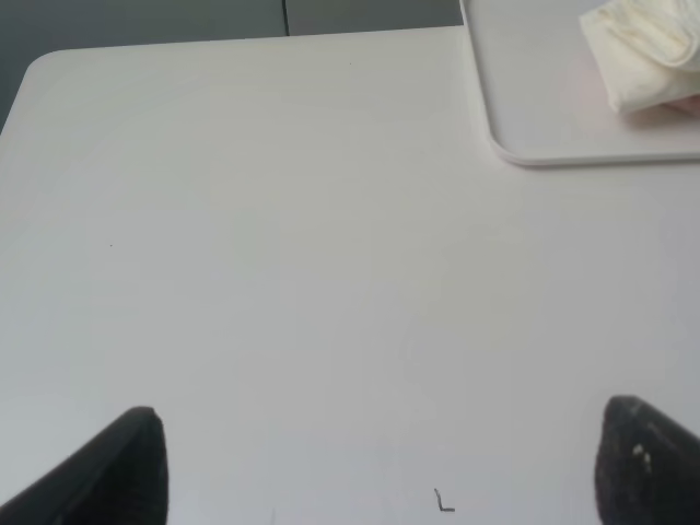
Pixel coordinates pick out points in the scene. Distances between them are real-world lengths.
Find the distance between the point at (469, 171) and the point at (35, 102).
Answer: The vector from the point at (469, 171) to the point at (35, 102) has a length of 387 millimeters.
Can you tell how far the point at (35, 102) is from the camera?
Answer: The point at (35, 102) is at a depth of 598 millimeters.
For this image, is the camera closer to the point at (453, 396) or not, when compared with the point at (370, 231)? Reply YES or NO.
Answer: YES
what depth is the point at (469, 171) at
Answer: The image puts the point at (469, 171) at a depth of 530 millimeters.
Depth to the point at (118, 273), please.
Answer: The distance from the camera to the point at (118, 273) is 472 millimeters.
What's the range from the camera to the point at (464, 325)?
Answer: The point at (464, 325) lies at roughly 438 millimeters from the camera.
